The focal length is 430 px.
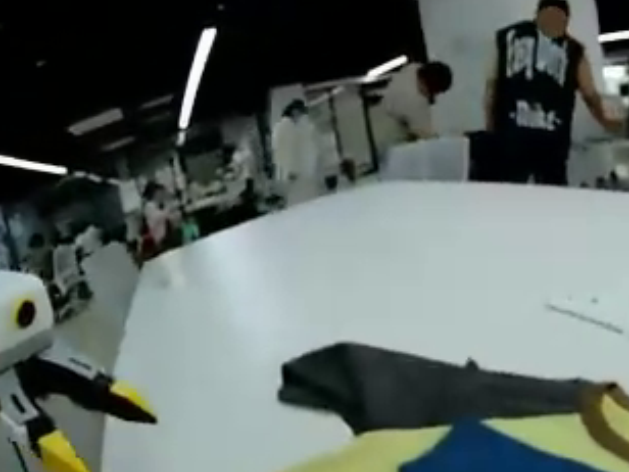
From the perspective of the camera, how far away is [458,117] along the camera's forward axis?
3.14 m

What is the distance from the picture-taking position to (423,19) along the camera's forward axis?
10.700 ft

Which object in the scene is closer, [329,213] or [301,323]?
[301,323]

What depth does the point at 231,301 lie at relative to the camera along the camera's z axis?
84.2 cm

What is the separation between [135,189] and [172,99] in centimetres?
132.4

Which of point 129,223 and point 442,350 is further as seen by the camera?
point 129,223

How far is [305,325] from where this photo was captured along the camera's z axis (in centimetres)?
61.7

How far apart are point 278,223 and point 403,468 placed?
1357mm

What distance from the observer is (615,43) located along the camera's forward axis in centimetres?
452.9

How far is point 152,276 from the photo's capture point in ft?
4.53

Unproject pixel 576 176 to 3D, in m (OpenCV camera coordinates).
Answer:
(1.684, -0.440, 2.454)

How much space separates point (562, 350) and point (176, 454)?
16.25 inches

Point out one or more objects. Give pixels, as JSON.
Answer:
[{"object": "black shirt", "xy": [534, 99]}]

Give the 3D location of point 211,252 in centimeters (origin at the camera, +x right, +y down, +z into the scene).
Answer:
(-35.5, 4.7, 145.1)

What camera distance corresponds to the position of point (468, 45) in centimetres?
284.9

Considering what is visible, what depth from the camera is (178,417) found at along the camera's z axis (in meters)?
0.47

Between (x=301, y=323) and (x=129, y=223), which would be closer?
(x=301, y=323)

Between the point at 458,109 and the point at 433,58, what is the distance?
53.3 centimetres
